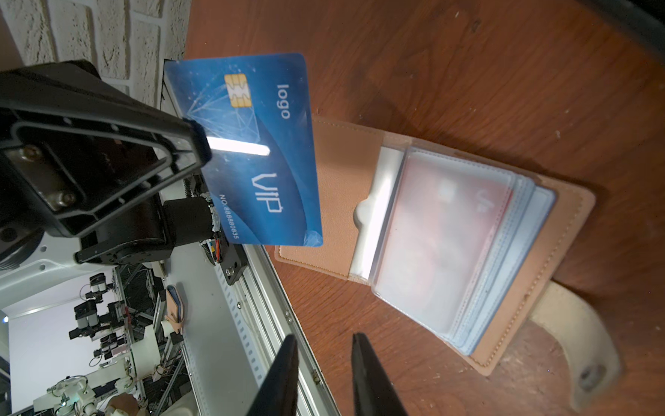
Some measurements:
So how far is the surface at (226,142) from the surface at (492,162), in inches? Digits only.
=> 5.2
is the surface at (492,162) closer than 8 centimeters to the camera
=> No
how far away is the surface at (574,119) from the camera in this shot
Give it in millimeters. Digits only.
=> 108
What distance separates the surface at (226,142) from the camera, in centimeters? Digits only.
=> 12.1
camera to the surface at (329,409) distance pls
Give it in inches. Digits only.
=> 11.0
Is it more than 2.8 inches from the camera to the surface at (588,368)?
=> Yes
